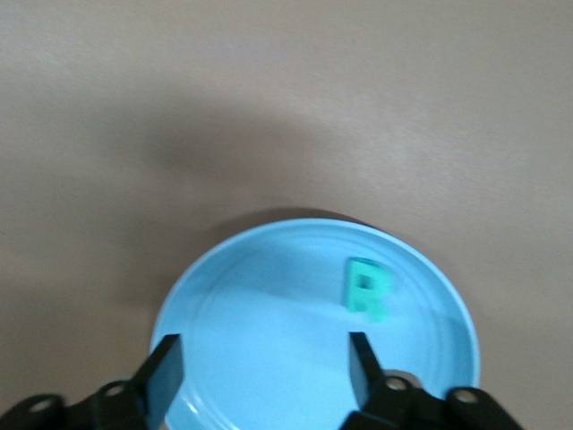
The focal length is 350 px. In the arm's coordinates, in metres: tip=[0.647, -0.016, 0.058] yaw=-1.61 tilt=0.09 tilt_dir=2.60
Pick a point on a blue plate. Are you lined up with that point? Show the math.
Blue plate: at (232, 296)
Where the gripper would land: (274, 292)
Error right in the image ~ -0.026 m
Error up in the image ~ -0.002 m
Image right, in the arm's axes = (cos(yaw), sin(yaw)) = (cos(-1.61), sin(-1.61)) = (-0.039, -0.999)
Image up, in the arm's axes = (-sin(yaw), cos(yaw)) = (0.999, -0.039)
Move = error right * image right + error up * image up = -0.026 * (-0.039, -0.999) + (-0.002) * (0.999, -0.039) = (-0.001, 0.026) m
Target = tip + move = (0.647, -0.016) + (-0.001, 0.026) = (0.646, 0.010) m
Length of the move = sqrt((-0.001)**2 + 0.026**2) = 0.026 m
Lined up (within 0.02 m)? 0.026 >= 0.02, so no
